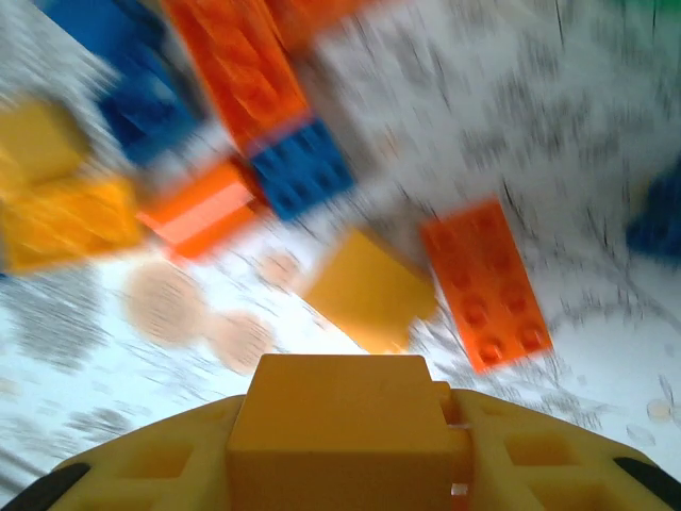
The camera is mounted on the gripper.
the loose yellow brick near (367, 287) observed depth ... 144mm
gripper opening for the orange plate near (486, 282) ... 31mm
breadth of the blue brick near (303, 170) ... 32mm
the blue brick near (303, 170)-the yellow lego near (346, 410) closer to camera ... the yellow lego
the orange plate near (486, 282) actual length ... 61mm
